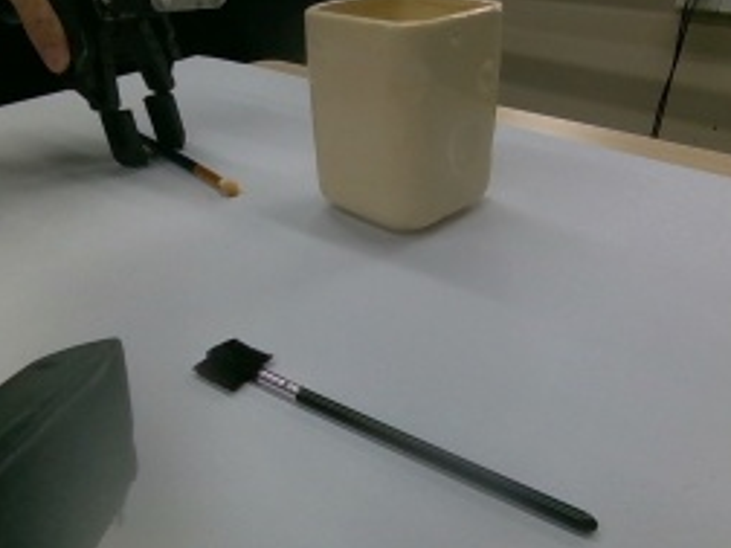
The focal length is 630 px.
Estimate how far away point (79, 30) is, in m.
0.39
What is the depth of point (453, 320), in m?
0.29
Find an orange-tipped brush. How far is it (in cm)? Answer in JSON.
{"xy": [201, 172], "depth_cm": 41.7}
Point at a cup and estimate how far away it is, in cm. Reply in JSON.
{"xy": [404, 102], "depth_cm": 30.3}
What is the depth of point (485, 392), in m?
0.25
